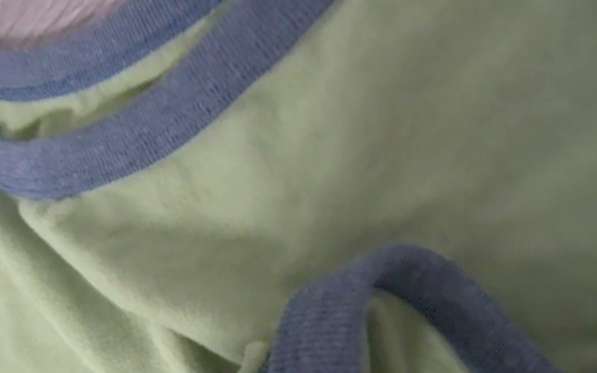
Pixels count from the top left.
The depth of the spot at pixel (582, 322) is 110 mm.
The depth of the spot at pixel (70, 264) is 157 mm.
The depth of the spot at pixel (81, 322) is 156 mm.
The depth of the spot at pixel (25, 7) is 171 mm.
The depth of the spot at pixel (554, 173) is 111 mm.
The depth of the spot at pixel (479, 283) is 117 mm.
